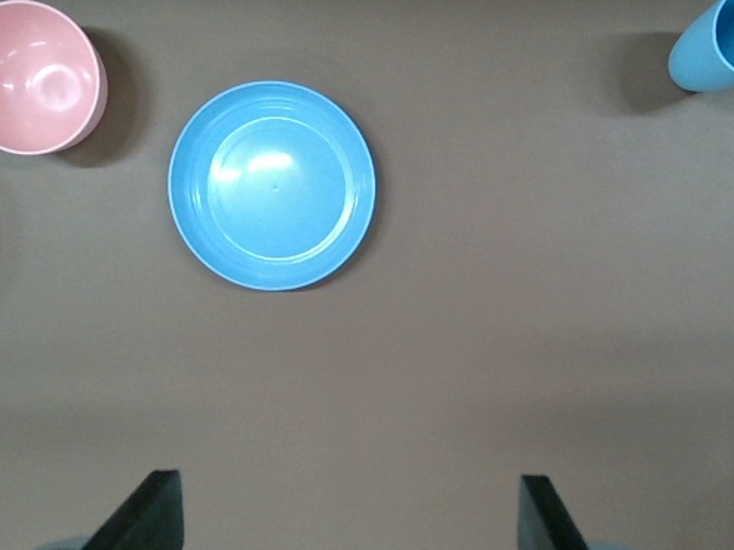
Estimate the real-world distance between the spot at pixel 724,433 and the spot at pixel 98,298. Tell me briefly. Straight line: 660 millimetres.
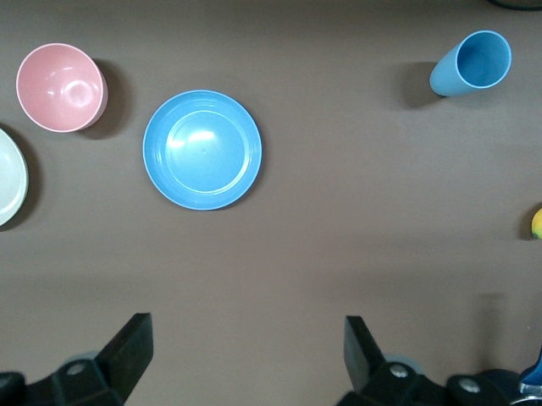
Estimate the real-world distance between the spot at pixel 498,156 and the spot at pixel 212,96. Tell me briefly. Straight line: 505 millimetres.
